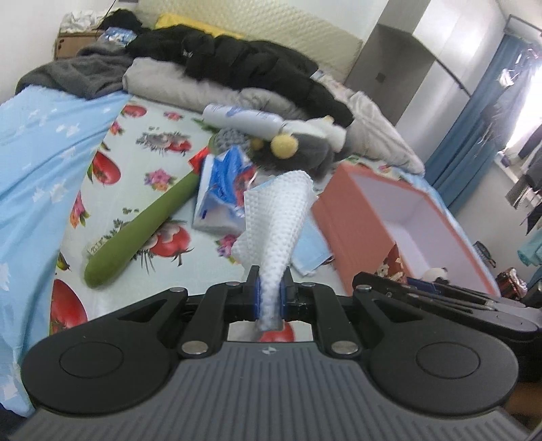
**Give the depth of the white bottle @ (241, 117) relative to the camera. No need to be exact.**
54 centimetres

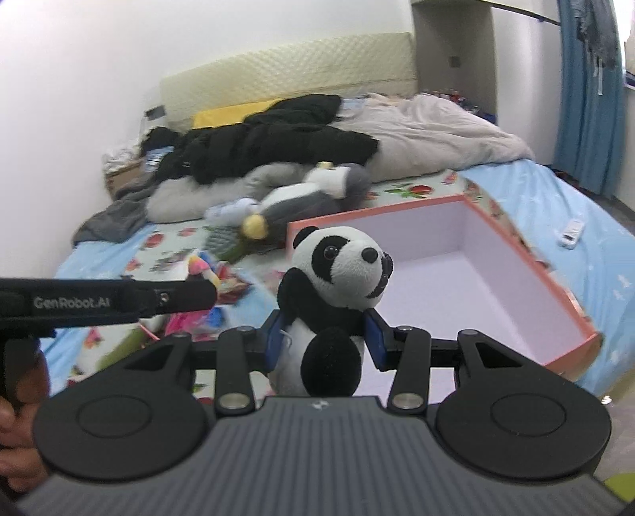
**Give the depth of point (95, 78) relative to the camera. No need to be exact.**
137 centimetres

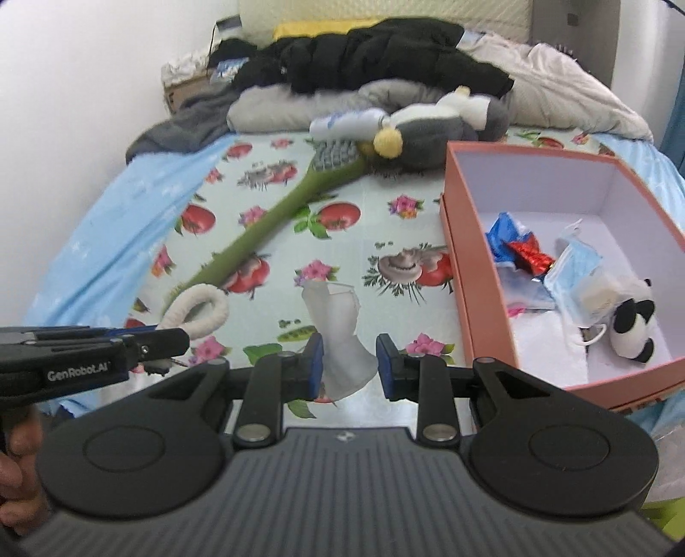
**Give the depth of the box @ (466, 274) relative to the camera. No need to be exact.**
32 centimetres

